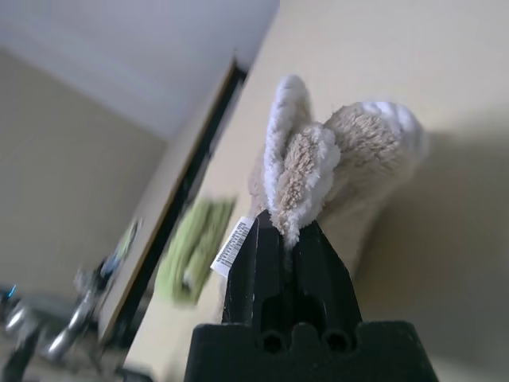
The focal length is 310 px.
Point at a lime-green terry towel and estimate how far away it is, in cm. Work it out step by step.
Location: (184, 268)
Endpoints: (172, 300), (211, 199)
Apparent span = √((211 − 172)² + (300 − 199)²) = 108 px
Real span ≈ 16.4 cm
Distance = focal length × real span / apparent span = 310 × 16.4 / 108 = 47.1 cm
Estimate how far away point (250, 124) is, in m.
0.605
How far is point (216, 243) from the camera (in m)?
0.487
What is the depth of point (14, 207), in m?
1.806
